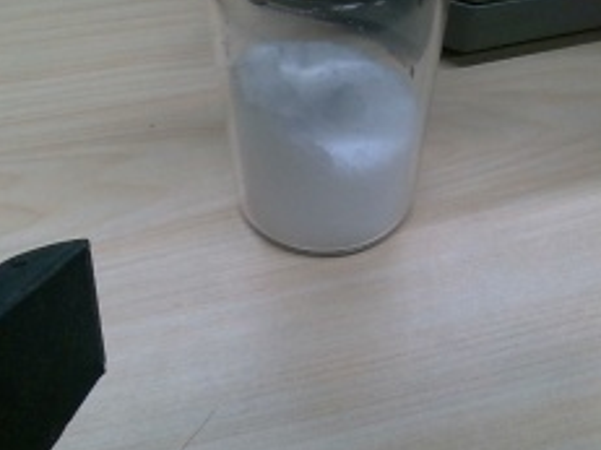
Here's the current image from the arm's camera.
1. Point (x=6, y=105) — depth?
roughly 245 mm
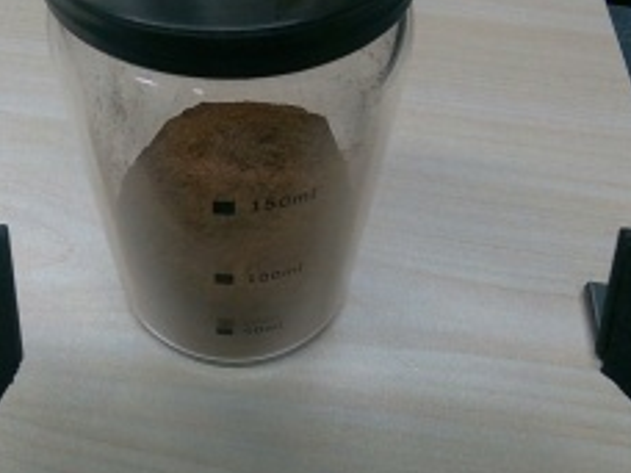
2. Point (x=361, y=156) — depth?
roughly 97 mm
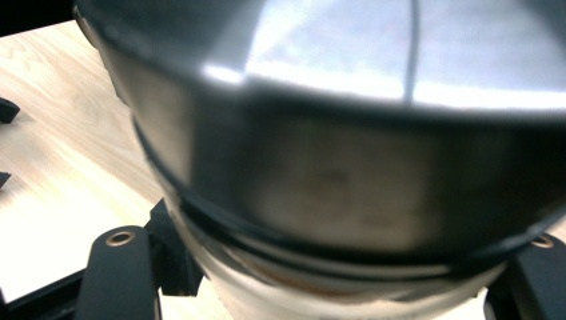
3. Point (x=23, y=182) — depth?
roughly 262 mm
